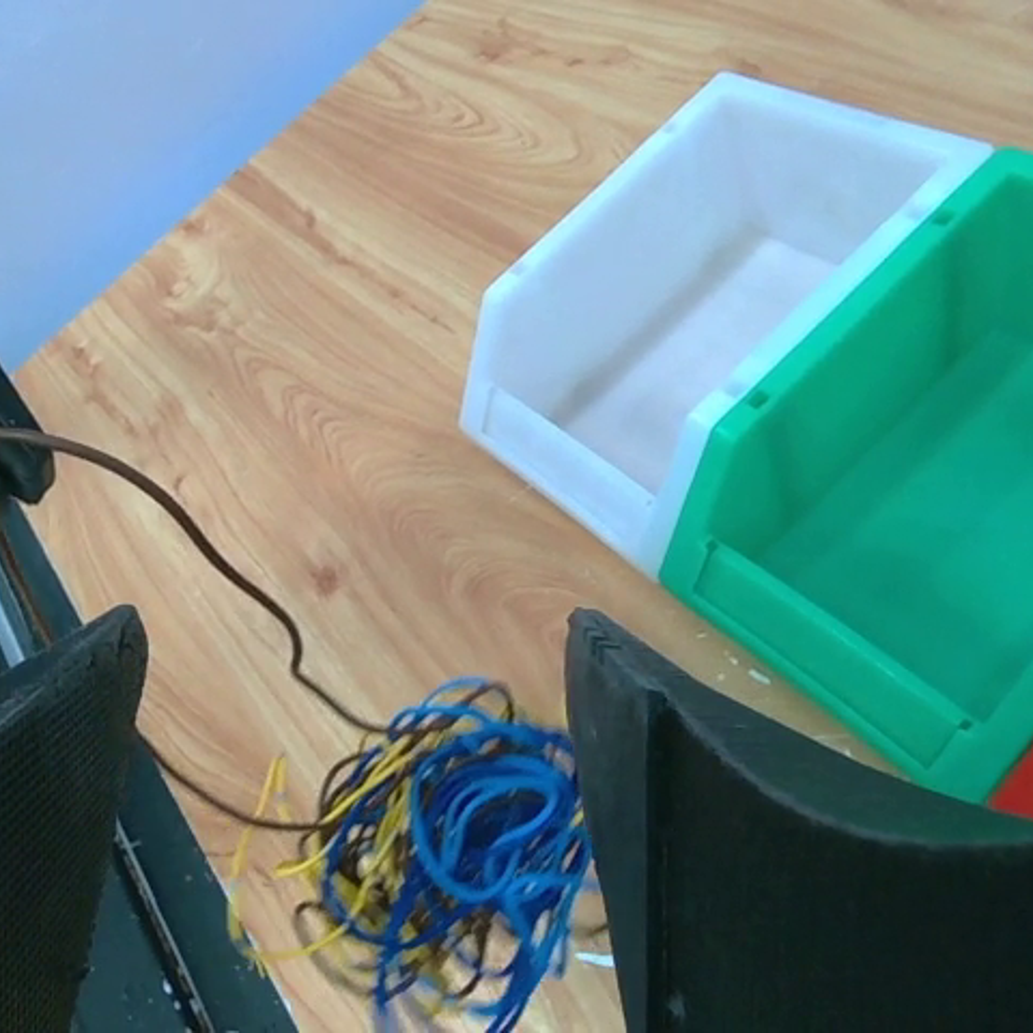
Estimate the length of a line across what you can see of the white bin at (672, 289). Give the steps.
Physical span ~ 18.5 cm
Edges: (531, 482), (831, 103)
Apparent span = sqrt((831 - 531)**2 + (482 - 103)**2) = 483 px
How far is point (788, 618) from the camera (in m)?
0.30
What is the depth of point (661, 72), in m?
0.53
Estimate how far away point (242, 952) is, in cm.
36.7
